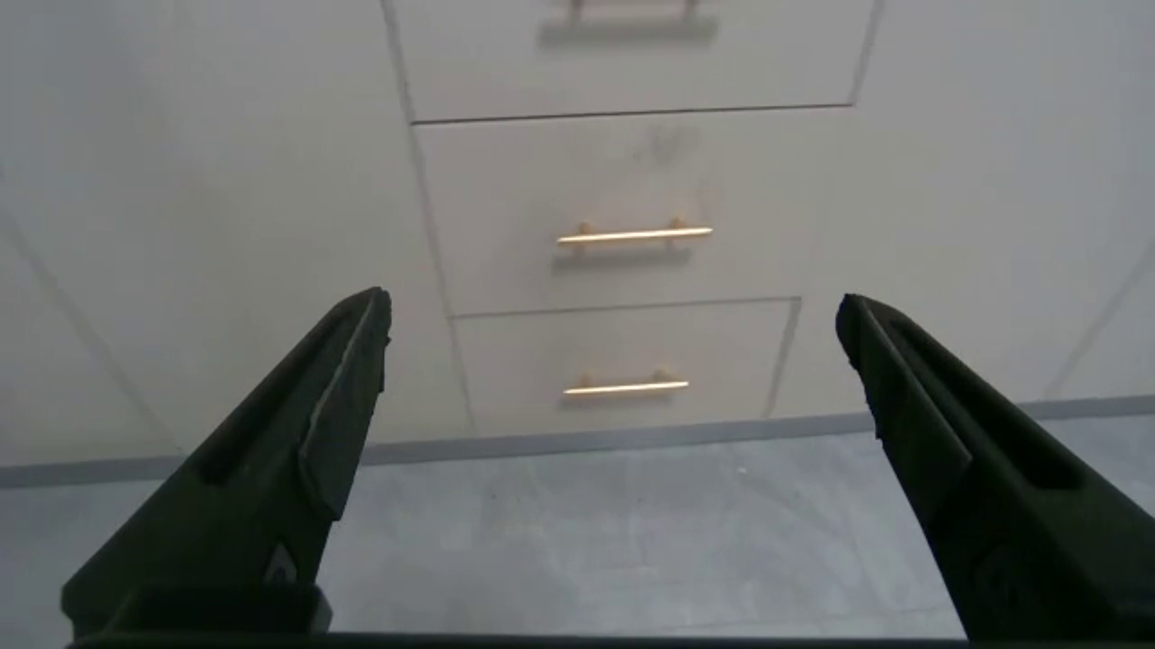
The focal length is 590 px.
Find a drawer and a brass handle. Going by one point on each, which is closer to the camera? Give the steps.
Drawer: at (508, 56), depth ~ 53.2 cm
Brass handle: at (663, 381), depth ~ 84.3 cm
Comparison: 53.2 < 84.3
Closer to the camera: drawer
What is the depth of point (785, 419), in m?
0.946
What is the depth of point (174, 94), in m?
0.522
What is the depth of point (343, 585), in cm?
74.3
